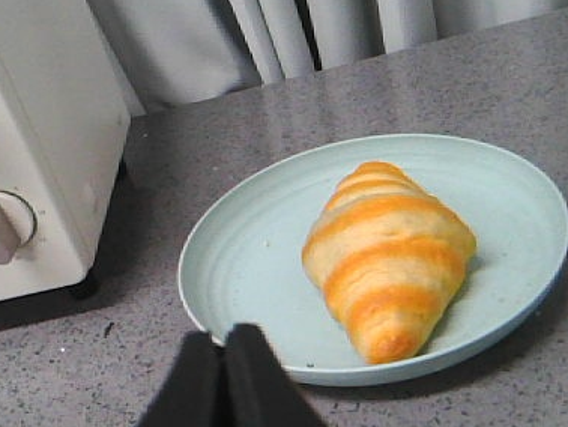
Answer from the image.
width of the bread - 8 cm
the pale green plate distance to camera - 42 cm
3D dist the pale green plate near (x=244, y=274) to the bread near (x=386, y=260) - 11 cm
the bread range from camera - 33 cm
